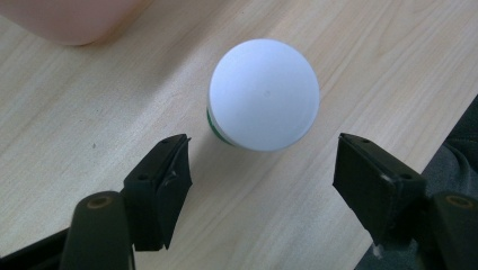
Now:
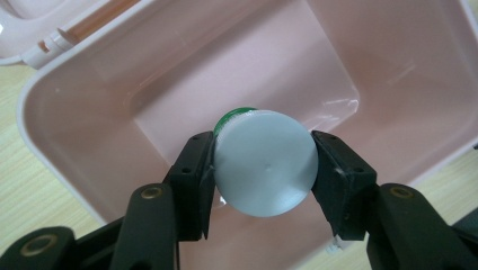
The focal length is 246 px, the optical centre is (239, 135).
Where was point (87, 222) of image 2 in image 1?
out of view
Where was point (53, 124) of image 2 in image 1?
out of view
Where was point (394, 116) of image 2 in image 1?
out of view
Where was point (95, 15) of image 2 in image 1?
out of view
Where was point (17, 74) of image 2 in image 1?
out of view
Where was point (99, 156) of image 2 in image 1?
out of view
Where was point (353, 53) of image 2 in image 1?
out of view
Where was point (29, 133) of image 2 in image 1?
out of view
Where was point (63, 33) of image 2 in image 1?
out of view
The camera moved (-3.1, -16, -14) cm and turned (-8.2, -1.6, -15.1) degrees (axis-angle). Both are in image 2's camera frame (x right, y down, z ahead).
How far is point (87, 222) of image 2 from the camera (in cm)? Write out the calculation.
Same point in image 1: out of view, so can't triangulate
Depth ≈ 24.7 cm
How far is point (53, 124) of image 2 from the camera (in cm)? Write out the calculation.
Same point in image 1: out of view, so can't triangulate
Depth ≈ 12.5 cm
